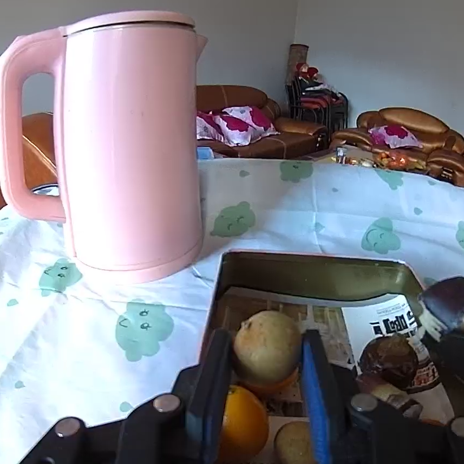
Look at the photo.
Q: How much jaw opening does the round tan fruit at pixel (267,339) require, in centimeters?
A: Approximately 2.2 cm.
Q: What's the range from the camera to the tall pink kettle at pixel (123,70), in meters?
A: Approximately 0.200 m.
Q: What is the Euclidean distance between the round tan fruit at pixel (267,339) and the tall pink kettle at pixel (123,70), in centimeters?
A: Approximately 21.7 cm.
